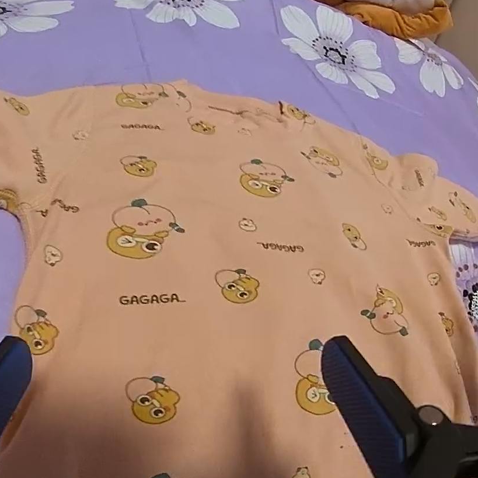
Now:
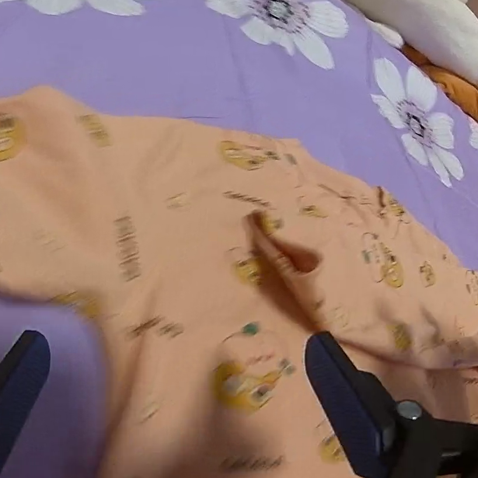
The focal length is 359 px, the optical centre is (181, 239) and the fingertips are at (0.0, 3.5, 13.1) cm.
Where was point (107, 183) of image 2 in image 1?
[24, 134]
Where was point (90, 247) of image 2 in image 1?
[12, 171]
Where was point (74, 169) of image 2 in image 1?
[1, 130]
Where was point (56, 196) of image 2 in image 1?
out of view
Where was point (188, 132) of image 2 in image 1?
[88, 93]
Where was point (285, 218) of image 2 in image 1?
[175, 133]
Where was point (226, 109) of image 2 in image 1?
[127, 74]
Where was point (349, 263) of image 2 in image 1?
[242, 156]
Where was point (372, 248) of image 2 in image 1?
[269, 144]
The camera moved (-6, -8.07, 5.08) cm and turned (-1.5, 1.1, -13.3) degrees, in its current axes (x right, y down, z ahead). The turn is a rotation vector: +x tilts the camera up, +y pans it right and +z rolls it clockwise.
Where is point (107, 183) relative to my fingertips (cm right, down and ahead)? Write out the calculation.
In image 1: (24, 134)
Lens distortion: too large to triangulate
Depth by eye ≈ 18.6 cm
Right of the camera ≈ -4.0 cm
Down from the camera ≈ -3.0 cm
From the fingertips = (right, down, depth) - fingertips = (-4.0, -3.0, 18.6) - (0.0, 3.5, 13.1) = (-4.0, -6.5, 5.5) cm
If I closed now, would that point be between the fingertips? no
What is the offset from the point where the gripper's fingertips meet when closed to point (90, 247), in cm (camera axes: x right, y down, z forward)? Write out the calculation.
In image 1: (12, 171)
Lens distortion: too large to triangulate
Depth by eye ≈ 16.5 cm
Right of the camera = (x - centre x) × depth / focal length = (90 - 181) × 16.5 / 359 = -4.2 cm
Down from the camera = (y - centre y) × depth / focal length = (247 - 239) × 16.5 / 359 = 0.4 cm
From the fingertips = (right, down, depth) - fingertips = (-4.2, 0.4, 16.5) - (0.0, 3.5, 13.1) = (-4.2, -3.1, 3.4) cm
If I closed now, would that point be between the fingertips? no
